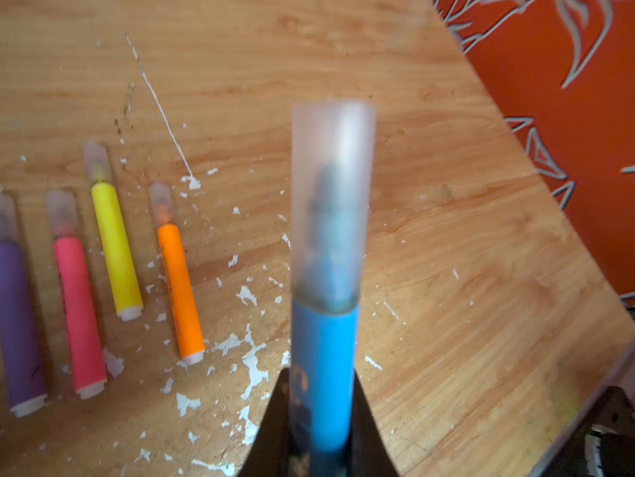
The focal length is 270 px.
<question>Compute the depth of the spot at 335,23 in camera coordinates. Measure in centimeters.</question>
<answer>Approx. 39.9 cm.</answer>
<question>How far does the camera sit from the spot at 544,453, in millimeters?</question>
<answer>Approx. 281 mm.</answer>
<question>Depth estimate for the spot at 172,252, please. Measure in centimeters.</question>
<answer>Approx. 20.4 cm.</answer>
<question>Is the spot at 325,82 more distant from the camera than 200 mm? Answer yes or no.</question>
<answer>Yes.</answer>
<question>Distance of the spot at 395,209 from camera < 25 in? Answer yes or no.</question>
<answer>Yes.</answer>
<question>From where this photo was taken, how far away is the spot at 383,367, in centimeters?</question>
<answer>Approx. 24.9 cm.</answer>
